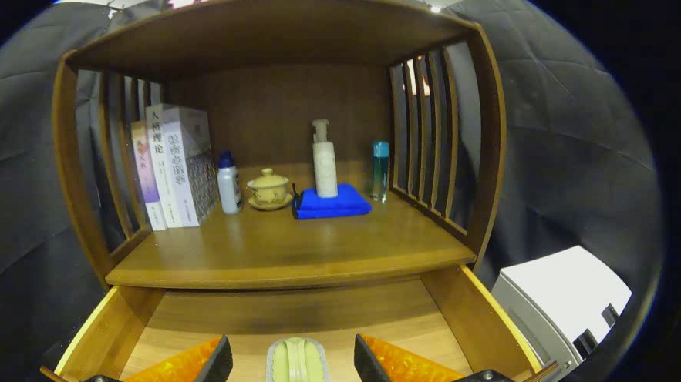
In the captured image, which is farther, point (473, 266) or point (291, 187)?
point (291, 187)

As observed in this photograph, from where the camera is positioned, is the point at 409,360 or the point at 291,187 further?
the point at 291,187

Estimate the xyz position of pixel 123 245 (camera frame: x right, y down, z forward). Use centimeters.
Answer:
(-34.4, 8.5, 28.4)

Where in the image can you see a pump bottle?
(325, 162)

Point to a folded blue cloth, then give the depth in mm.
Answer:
(332,202), 476 mm

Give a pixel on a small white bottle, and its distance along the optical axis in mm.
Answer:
(228,183), 449 mm

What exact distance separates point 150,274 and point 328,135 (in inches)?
19.54

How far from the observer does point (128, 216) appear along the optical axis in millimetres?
313

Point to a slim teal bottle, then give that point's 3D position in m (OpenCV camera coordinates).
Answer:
(381, 169), at (0.088, -0.054, 0.539)

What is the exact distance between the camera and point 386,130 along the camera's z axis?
0.62 metres

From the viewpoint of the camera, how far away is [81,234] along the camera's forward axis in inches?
7.47

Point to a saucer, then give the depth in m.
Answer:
(270, 207), 0.483 m

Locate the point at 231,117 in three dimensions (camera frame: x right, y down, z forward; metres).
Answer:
(-0.240, -0.208, 0.531)

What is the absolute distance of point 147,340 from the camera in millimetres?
226

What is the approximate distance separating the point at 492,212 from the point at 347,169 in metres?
0.39

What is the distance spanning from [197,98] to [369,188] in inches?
19.54

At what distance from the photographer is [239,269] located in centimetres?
28.1

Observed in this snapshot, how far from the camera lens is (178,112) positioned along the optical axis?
13.71 inches

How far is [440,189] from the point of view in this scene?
43.8 cm

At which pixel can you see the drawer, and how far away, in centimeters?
(105, 331), 16.1 centimeters

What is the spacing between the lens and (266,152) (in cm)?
57.3

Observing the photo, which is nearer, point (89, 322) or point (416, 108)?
point (89, 322)

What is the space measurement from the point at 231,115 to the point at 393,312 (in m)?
0.57
